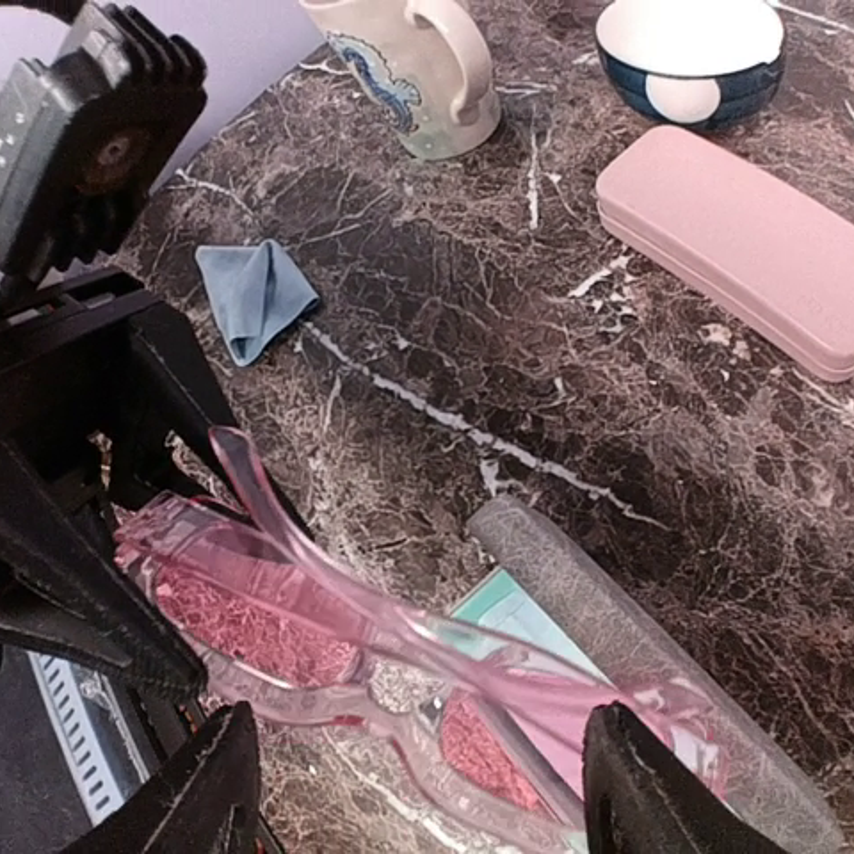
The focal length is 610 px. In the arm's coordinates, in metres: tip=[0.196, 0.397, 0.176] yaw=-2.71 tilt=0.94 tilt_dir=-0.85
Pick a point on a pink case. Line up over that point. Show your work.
Pink case: pixel (810, 280)
Going straight down, the gripper lands at: (566, 707)
Error right in the image ~ 0.136 m
Error up in the image ~ 0.164 m
Image right, in the arm's axes = (cos(yaw), sin(yaw)) = (cos(-2.71), sin(-2.71)) = (-0.908, -0.418)
Image up, in the arm's axes = (-sin(yaw), cos(yaw)) = (0.418, -0.908)
Move = error right * image right + error up * image up = 0.136 * (-0.908, -0.418) + 0.164 * (0.418, -0.908) = (-0.055, -0.206) m
New position = tip + move = (0.196, 0.397) + (-0.055, -0.206) = (0.141, 0.191) m
Distance to move = sqrt((-0.055)**2 + (-0.206)**2) = 0.213 m
Lined up already (within 0.02 m)? 0.213 >= 0.02, so no
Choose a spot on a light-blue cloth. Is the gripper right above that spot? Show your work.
Light-blue cloth: pixel (260, 292)
Going straight down, the gripper lands at: (566, 707)
Error right in the image ~ -0.174 m
Error up in the image ~ 0.254 m
Image right, in the arm's axes = (cos(yaw), sin(yaw)) = (cos(-2.71), sin(-2.71)) = (-0.908, -0.418)
Image up, in the arm's axes = (-sin(yaw), cos(yaw)) = (0.418, -0.908)
Move = error right * image right + error up * image up = -0.174 * (-0.908, -0.418) + 0.254 * (0.418, -0.908) = (0.264, -0.158) m
New position = tip + move = (0.196, 0.397) + (0.264, -0.158) = (0.460, 0.239) m
Distance to move = sqrt(0.264**2 + (-0.158)**2) = 0.308 m
Lined up (within 0.02 m)? 0.308 >= 0.02, so no
